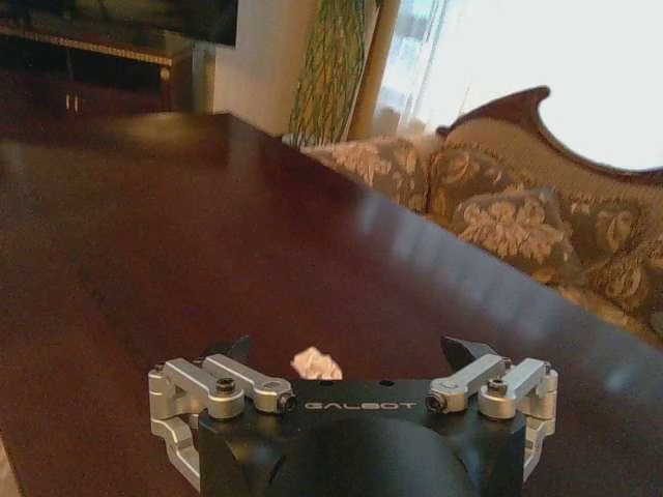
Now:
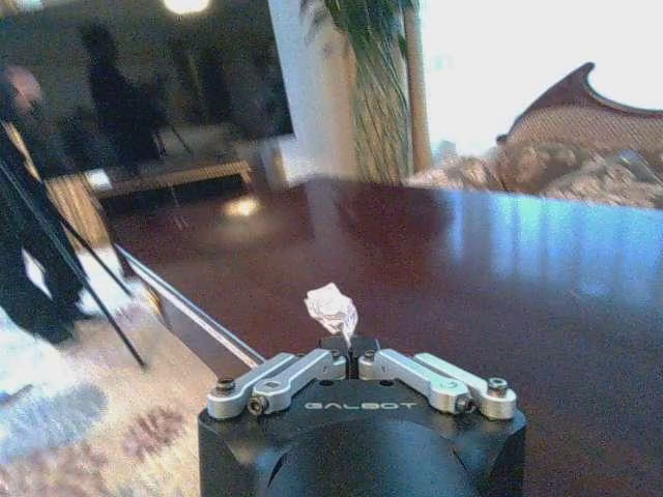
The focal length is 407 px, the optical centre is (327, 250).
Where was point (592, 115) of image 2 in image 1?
[529, 142]
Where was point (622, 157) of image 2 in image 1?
[540, 194]
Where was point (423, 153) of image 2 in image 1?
[364, 114]
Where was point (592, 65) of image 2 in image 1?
[547, 92]
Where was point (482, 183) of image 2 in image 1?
[409, 174]
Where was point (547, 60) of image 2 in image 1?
[509, 68]
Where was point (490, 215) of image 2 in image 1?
[404, 248]
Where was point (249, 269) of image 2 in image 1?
[70, 235]
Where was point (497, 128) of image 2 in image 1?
[442, 118]
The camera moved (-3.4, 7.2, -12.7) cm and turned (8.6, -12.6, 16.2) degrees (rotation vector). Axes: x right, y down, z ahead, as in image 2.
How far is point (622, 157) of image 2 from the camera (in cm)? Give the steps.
Match in image 1: (540, 194)
Lens distortion: small
With the camera's turn undone = (540, 194) rotated by (-8.6, 12.6, -16.2) degrees = (643, 173)
Disparity in x = 643 - 622 = 21 px
Pixels from centre = 643 - 327 = 316 px
Depth = (focal length * move right - pixels from centre * move ahead) / disparity = (407 * (-3.4) - 316 * (-12.7)) / 21 = (-1383.8 - (-4013.2)) / 21 = 2629.4 / 21 = 125.2 cm
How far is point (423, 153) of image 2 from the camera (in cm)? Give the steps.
Match in image 1: (364, 114)
Lens distortion: small
With the camera's turn undone = (364, 114) rotated by (-8.6, 12.6, -16.2) degrees = (422, 158)
Disparity in y = 158 - 153 = 5 px, too small to triangulate
Depth: about 279.2 cm
